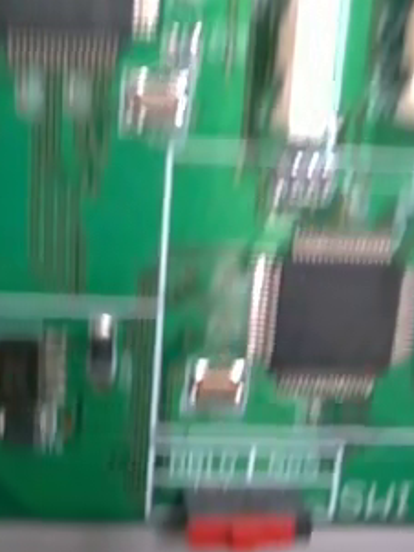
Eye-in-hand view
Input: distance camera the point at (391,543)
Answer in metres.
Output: 0.066
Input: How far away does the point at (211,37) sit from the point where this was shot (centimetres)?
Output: 5.2
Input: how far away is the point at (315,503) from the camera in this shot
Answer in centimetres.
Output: 6.4
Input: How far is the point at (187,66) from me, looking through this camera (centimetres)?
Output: 5.2
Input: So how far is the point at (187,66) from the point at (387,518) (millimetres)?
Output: 42
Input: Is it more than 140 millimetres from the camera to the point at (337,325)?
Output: no
